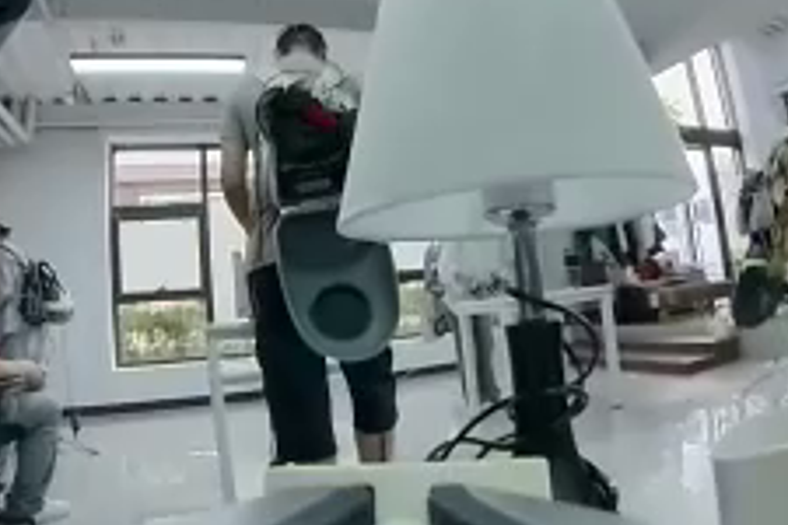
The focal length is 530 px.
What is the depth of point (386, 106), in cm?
27.6
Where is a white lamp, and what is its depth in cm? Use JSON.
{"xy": [506, 89], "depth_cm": 23.9}
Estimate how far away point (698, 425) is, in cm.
247.1
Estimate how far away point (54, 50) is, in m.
3.604
